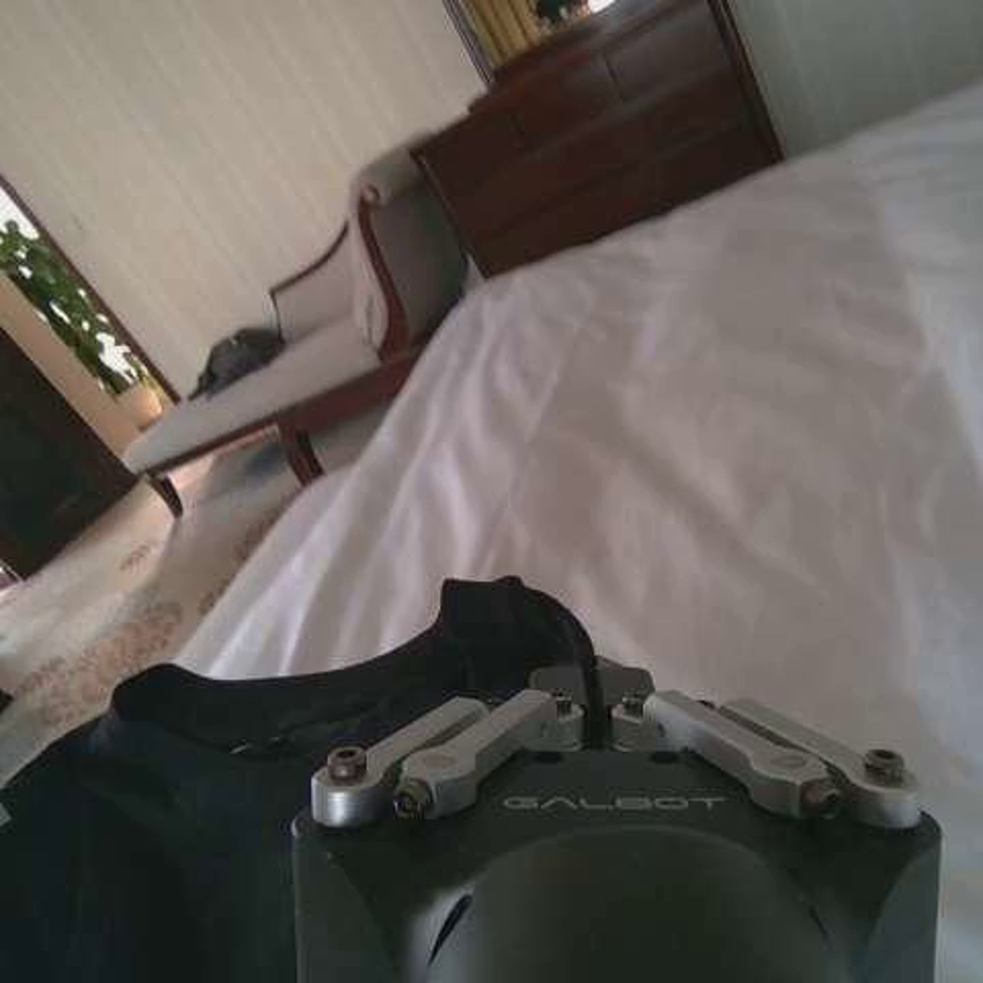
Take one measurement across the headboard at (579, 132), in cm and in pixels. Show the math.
Actual size ≈ 114.2 cm
Edge pixels: (438, 194), (746, 60)
Size in the image = √((746 - 438)² + (194 - 60)²) = 336 px
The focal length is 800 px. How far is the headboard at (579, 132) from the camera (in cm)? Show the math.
Distance = focal length × actual size / size in the image = 800 × 114.2 / 336 = 271.9 cm
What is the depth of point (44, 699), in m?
2.809
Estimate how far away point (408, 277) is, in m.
2.994
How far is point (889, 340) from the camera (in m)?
0.674
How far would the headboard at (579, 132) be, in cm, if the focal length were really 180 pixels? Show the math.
Distance = focal length × actual size / size in the image = 180 × 114.2 / 336 = 61.2 cm
